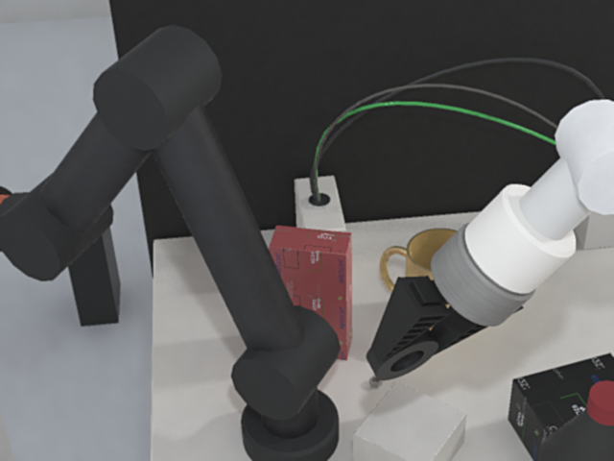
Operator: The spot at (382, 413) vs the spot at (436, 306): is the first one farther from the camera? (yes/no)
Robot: Yes
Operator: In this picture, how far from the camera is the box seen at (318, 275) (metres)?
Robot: 1.21
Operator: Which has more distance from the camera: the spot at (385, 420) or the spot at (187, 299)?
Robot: spot at (187, 299)
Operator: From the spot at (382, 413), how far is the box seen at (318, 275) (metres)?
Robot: 0.17
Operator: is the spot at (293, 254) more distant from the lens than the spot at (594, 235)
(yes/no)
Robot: No
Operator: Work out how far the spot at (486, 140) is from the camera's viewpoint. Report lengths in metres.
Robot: 1.43
